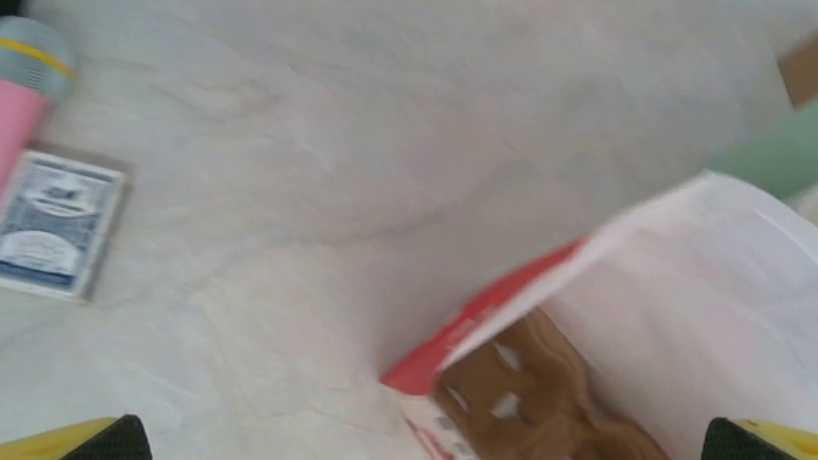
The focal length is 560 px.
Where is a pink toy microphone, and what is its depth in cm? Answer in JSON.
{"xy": [9, 105], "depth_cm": 35.6}
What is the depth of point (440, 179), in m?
0.450
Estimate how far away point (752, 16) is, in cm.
57.5
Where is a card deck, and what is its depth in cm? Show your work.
Pixel: (50, 219)
Opposite edges: (0, 207), (106, 243)
Apparent size = sqrt((106 - 0)^2 + (243 - 207)^2) = 112 px
Real size ≈ 6.8 cm
Distance = focal length * real size / apparent size = 560 * 6.8 / 112 = 34.0 cm
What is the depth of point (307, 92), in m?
0.444
